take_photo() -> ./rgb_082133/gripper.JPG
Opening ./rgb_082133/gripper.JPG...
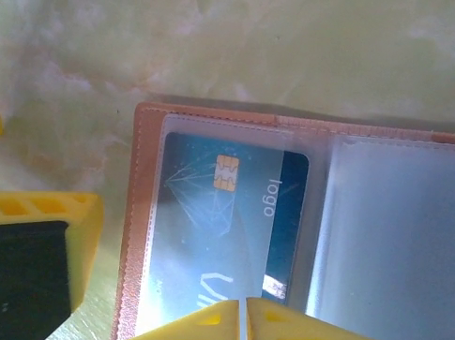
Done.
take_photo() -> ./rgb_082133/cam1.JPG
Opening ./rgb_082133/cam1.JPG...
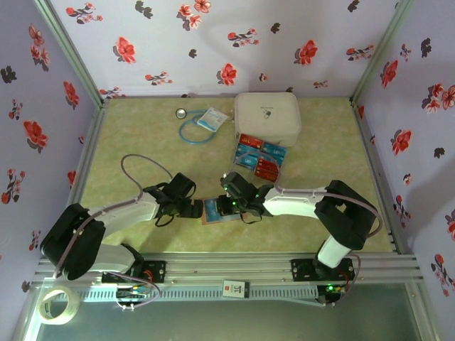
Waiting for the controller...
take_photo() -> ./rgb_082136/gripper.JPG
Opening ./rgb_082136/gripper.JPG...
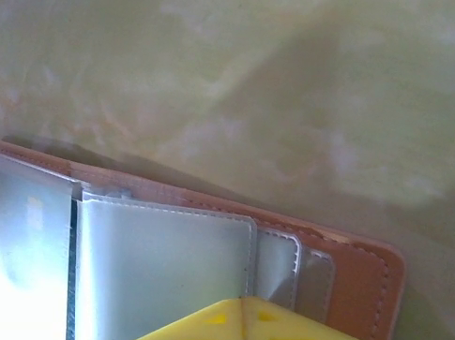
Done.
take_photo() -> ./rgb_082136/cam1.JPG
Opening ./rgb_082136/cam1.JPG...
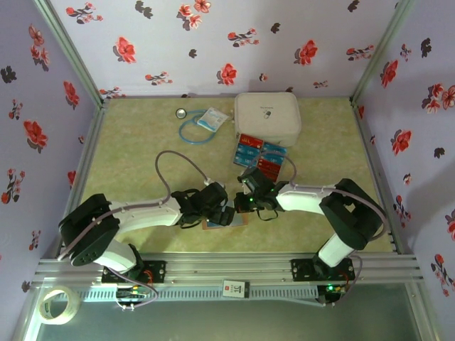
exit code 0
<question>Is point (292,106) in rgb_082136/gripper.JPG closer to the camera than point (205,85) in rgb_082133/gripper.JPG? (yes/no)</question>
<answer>Yes.</answer>
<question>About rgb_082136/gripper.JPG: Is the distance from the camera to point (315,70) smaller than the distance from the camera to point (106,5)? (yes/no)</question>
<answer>Yes.</answer>
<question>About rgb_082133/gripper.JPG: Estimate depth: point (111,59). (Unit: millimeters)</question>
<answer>157mm.</answer>
